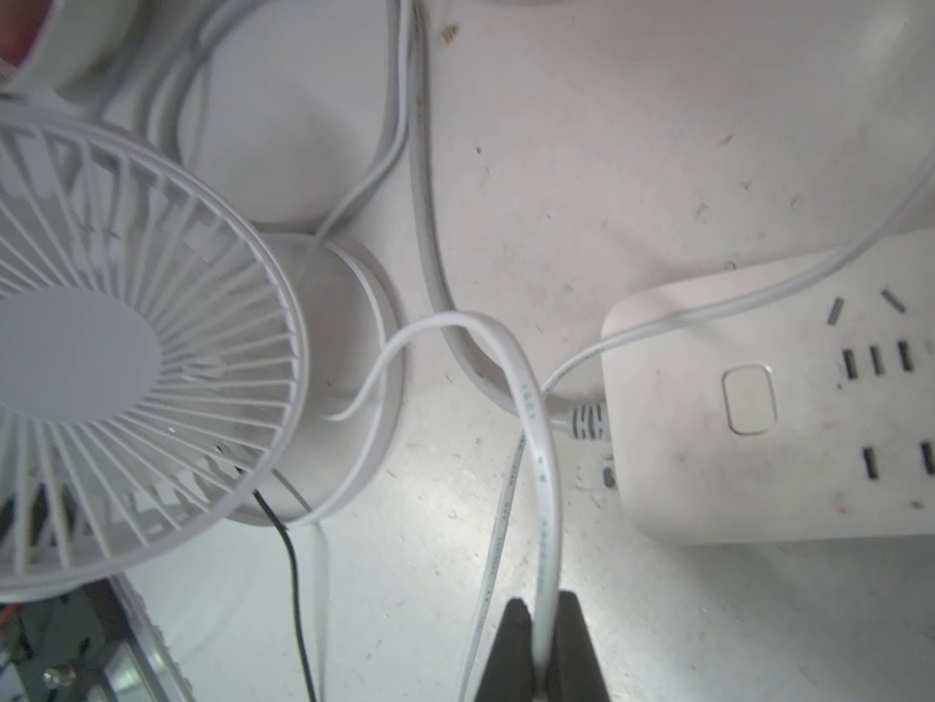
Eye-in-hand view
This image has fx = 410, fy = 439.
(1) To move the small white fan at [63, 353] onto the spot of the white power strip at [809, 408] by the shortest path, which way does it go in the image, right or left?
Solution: right
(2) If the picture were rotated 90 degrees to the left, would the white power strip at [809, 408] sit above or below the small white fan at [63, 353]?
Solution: above
